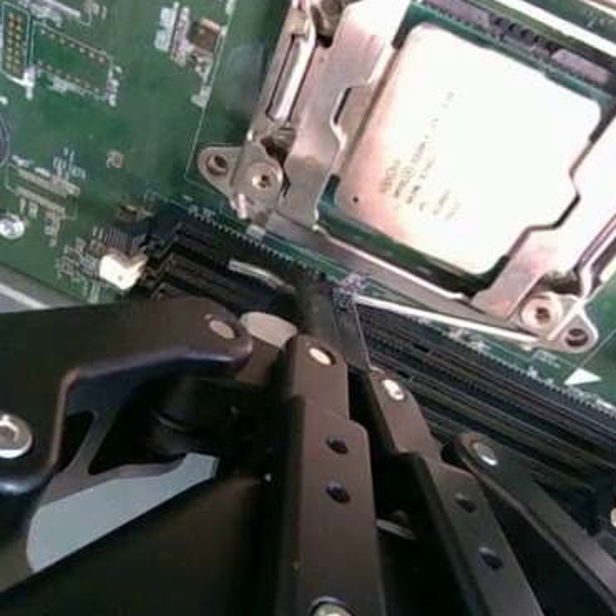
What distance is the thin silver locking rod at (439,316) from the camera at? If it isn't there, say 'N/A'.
0.158 meters
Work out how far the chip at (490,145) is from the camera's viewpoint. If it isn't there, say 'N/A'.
0.127 meters
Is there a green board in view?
Yes
